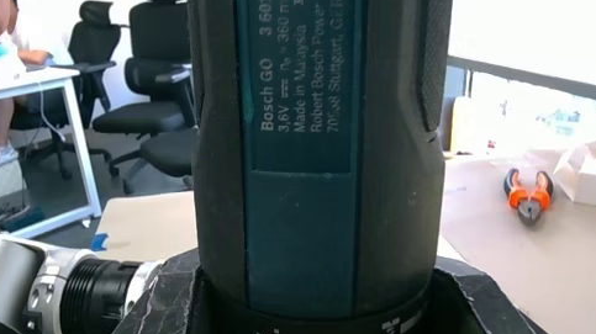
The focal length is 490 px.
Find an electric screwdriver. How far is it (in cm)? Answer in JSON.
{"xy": [321, 44], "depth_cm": 5.8}
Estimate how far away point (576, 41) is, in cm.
94.3
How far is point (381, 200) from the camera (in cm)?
6.3
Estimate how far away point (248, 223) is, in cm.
6.6
